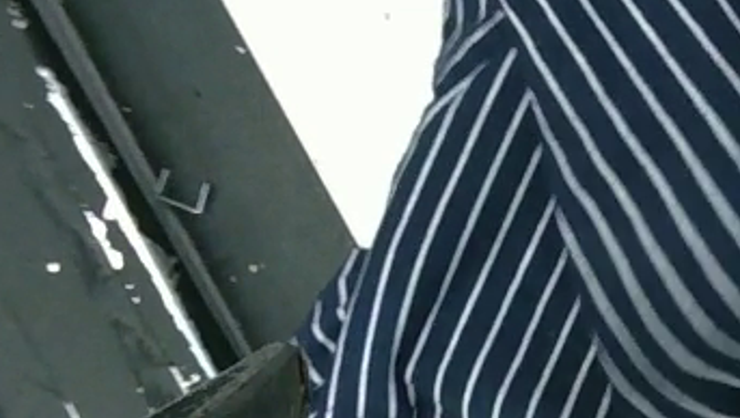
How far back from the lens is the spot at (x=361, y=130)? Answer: Approximately 22.4 cm
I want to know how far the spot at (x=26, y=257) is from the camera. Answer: Approximately 24.8 cm
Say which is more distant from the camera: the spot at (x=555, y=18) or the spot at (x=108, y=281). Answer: The spot at (x=108, y=281)
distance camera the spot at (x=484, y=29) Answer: Approximately 18.2 cm
